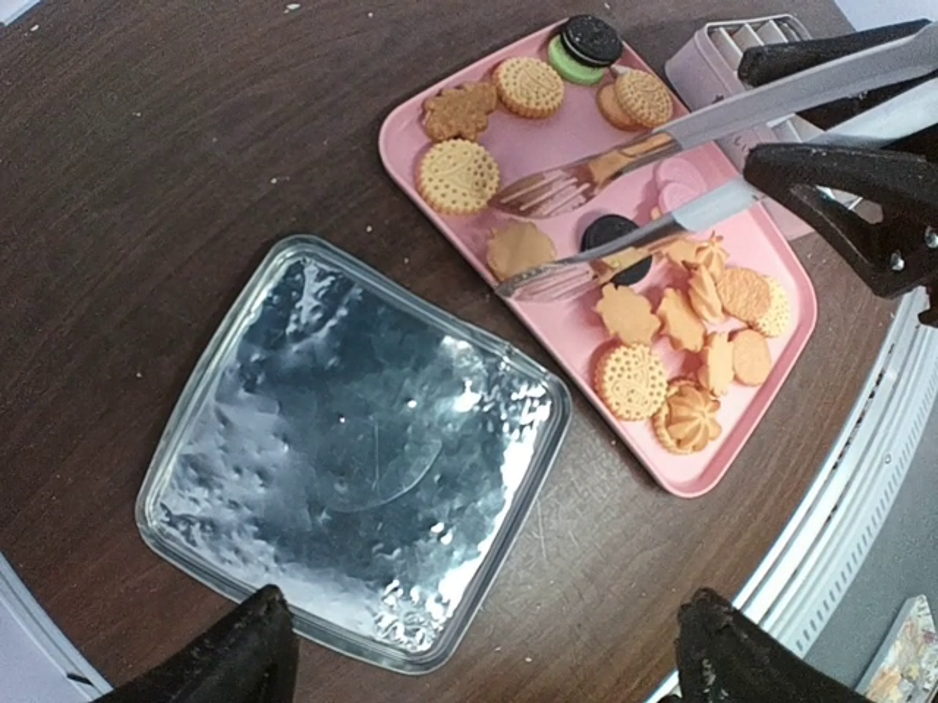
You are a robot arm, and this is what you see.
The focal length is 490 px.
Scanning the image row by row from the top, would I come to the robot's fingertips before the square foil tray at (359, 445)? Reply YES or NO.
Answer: NO
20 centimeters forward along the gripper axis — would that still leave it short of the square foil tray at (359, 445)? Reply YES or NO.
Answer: NO
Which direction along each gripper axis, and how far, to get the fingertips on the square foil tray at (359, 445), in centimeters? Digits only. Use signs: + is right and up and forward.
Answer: -6.6, -5.3, 14.5
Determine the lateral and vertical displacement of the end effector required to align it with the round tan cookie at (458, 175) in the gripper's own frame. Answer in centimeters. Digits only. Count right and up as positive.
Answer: -1.7, 7.6
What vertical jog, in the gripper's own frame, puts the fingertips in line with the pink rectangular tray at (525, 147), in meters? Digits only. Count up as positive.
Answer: 0.093
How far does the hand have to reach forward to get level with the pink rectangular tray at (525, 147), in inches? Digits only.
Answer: 10.2
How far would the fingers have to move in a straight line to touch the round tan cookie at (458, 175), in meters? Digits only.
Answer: 0.235
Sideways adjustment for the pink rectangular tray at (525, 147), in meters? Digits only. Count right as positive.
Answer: 0.023
